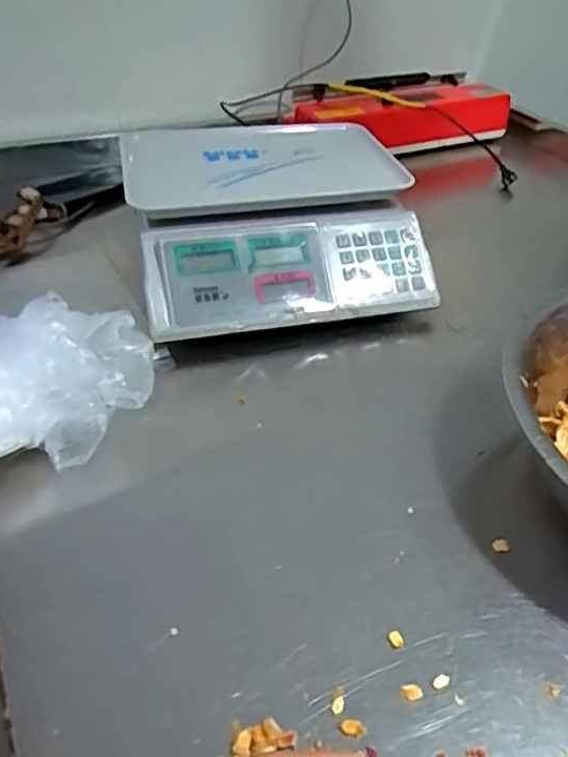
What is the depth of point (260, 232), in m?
0.560
